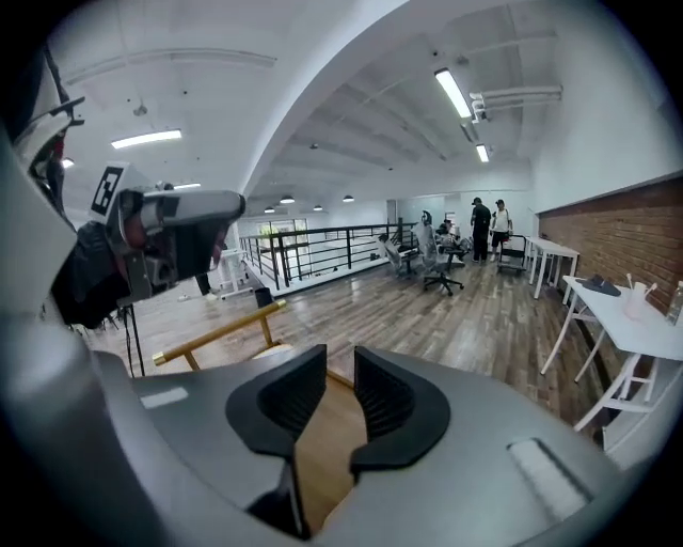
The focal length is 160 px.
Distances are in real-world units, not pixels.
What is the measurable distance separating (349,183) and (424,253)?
14.496ft

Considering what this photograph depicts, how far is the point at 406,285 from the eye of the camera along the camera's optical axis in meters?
2.590

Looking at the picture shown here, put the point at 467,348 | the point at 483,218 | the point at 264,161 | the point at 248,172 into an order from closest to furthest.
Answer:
the point at 467,348, the point at 264,161, the point at 248,172, the point at 483,218

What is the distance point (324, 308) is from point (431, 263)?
1646mm

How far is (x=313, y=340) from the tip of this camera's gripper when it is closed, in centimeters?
153.3

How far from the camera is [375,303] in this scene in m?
2.089

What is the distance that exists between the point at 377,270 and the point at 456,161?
4788 millimetres

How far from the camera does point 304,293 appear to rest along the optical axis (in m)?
2.599

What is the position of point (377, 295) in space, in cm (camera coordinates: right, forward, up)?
(54.1, 233.5, -42.4)

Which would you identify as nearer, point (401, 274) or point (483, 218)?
point (401, 274)

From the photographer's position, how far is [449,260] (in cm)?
197.8

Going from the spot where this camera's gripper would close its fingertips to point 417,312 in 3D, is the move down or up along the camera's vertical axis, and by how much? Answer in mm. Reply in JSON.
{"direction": "down", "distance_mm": 490}

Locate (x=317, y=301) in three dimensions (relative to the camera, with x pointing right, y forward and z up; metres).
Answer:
(-0.335, 2.263, -0.502)

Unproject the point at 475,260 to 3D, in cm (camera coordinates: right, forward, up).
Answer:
(375.5, 372.5, 18.6)

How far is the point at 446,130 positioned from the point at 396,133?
1.302m

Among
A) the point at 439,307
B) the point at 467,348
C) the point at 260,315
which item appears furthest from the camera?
the point at 439,307

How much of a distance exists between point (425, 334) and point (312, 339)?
109.8 centimetres

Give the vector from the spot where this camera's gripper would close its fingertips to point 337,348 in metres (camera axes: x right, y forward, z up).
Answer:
(-0.020, 1.229, -0.674)

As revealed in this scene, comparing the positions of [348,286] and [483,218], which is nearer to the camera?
[348,286]

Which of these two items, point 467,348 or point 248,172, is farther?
point 248,172

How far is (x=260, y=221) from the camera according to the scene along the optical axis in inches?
210.49

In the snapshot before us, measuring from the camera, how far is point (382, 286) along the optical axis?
2.636 m

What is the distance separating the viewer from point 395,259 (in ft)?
9.614

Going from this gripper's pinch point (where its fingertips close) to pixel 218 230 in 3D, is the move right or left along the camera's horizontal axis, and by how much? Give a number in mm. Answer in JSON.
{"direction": "left", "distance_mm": 129}

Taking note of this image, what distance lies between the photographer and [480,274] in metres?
2.726

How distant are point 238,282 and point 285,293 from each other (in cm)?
151.8

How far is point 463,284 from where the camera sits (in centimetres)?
234.9
